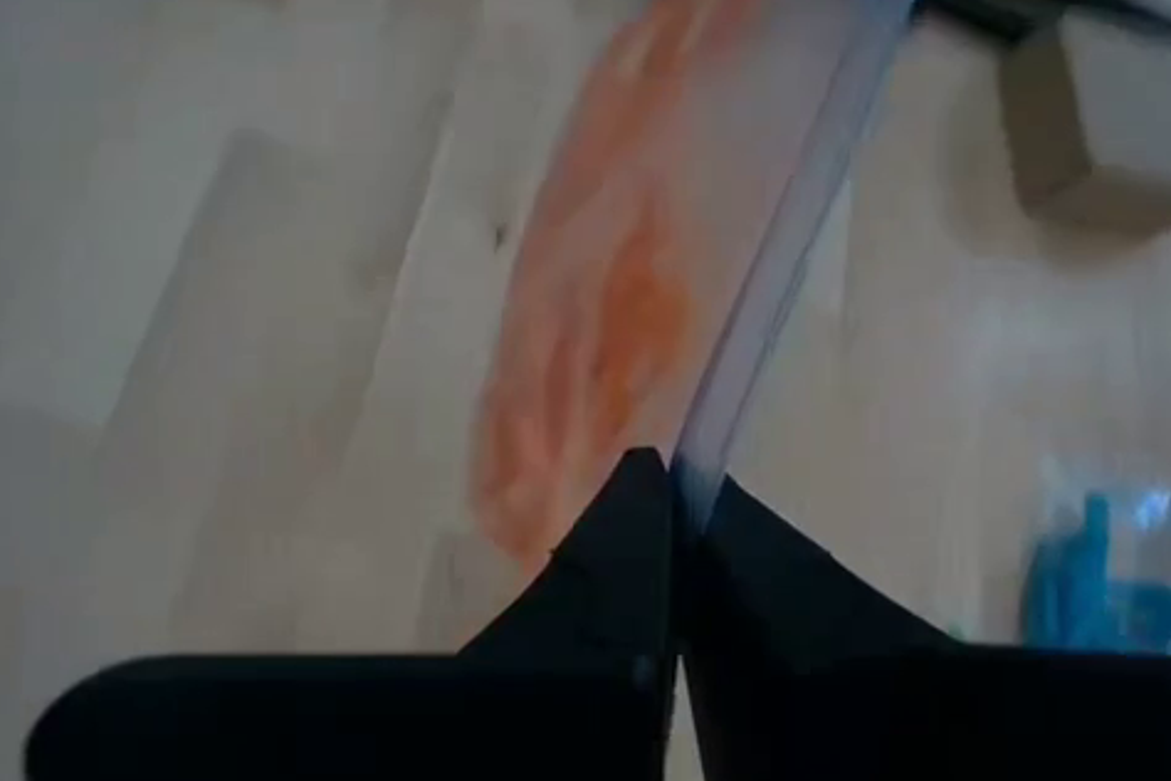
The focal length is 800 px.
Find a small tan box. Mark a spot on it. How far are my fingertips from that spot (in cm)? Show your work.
Where the fingertips would meet: pixel (659, 487), depth ≈ 10.9 cm
Small tan box: pixel (1108, 102), depth ≈ 44.8 cm
Forward = object depth − fingertip depth = 44.8 − 10.9 = 33.9 cm
Right of the fingertips ≈ 28.7 cm
Down from the fingertips ≈ -15.9 cm
Total distance = √(forward² + right² + down²) = √(33.9² + 28.7² + (-15.9)²) = 47.2 cm
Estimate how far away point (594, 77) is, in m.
0.41
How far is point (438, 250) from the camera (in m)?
0.35
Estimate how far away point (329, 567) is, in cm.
30.1
